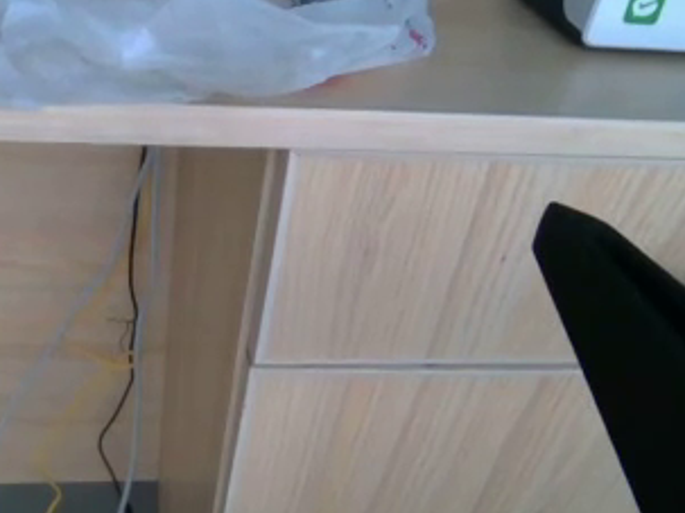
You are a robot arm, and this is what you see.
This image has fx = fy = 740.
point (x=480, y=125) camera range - 31.1 cm
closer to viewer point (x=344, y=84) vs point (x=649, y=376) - point (x=649, y=376)
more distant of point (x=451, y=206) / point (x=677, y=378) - point (x=451, y=206)
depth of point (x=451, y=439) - 43.5 cm
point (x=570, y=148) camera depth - 32.7 cm
